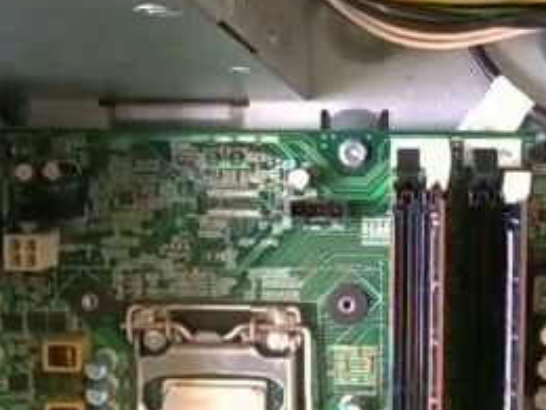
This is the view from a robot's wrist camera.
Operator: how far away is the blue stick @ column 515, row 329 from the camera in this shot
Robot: Approximately 21.2 centimetres.
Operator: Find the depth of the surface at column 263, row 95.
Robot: Roughly 23.5 centimetres.
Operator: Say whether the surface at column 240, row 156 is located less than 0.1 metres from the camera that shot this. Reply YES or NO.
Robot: NO
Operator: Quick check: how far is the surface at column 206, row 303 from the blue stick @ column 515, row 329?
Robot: Somewhere around 8.9 centimetres.
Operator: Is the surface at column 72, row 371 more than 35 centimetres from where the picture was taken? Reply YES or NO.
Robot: NO
